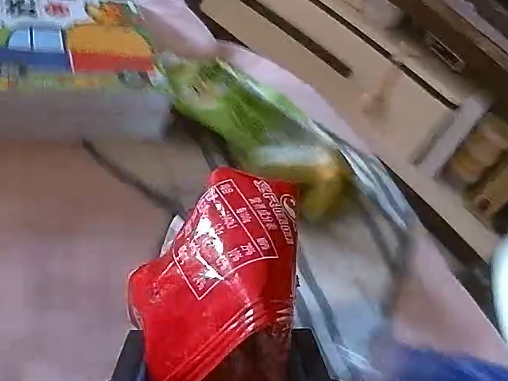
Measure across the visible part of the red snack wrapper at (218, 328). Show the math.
True size ~ 3.3 cm
Endpoints: (139, 326), (290, 330)
Apparent size = sqrt((290 - 139)**2 + (330 - 326)**2) = 151 px
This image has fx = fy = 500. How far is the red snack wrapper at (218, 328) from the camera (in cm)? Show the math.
Distance = focal length * true size / apparent size = 500 * 3.3 / 151 = 10.9 cm
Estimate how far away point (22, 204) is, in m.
0.184
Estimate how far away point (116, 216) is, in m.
0.198
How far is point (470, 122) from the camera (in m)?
0.926
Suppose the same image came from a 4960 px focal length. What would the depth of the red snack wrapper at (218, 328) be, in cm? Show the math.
Distance = focal length * true size / apparent size = 4960 * 3.3 / 151 = 108.4 cm
